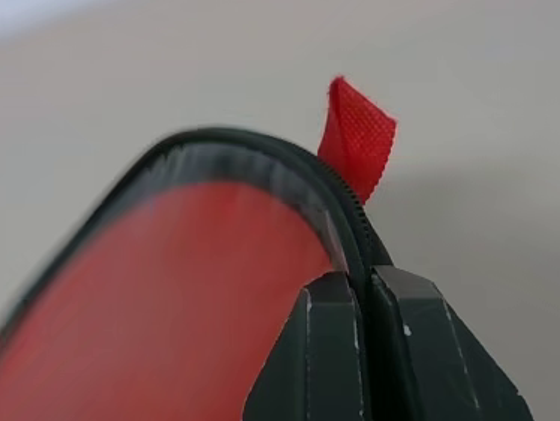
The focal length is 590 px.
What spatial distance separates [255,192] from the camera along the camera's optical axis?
13.9 centimetres

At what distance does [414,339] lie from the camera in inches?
2.79

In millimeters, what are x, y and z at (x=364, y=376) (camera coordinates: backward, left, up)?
(-68, -10, -19)

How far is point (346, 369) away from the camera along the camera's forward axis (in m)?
0.07

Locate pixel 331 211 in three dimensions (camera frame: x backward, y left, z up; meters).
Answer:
(-0.109, -0.010, 0.000)

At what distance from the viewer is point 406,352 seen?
6.9 centimetres

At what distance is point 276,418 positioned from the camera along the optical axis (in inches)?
2.48

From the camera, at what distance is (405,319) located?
0.07 metres

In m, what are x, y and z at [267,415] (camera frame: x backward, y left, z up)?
(-0.063, 0.001, -0.022)

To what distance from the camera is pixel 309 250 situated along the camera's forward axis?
0.12 m

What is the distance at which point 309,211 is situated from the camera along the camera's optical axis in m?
0.12

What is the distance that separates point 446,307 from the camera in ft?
0.25
